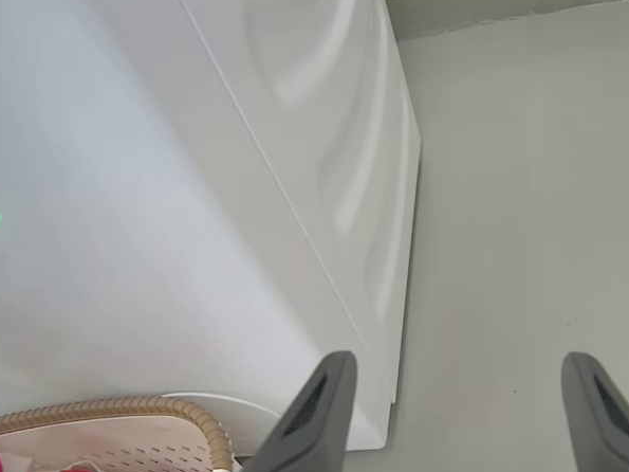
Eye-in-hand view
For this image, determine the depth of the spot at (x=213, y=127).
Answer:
In camera coordinates, the spot at (x=213, y=127) has a depth of 9.2 inches.
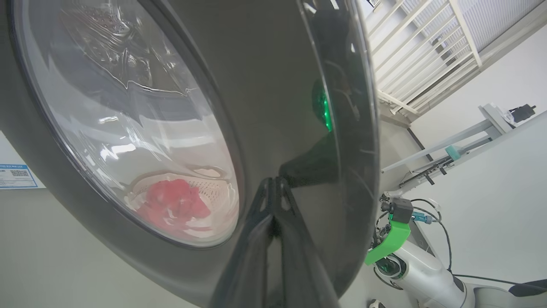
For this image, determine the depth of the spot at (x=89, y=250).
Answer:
In camera coordinates, the spot at (x=89, y=250) has a depth of 20.4 inches.
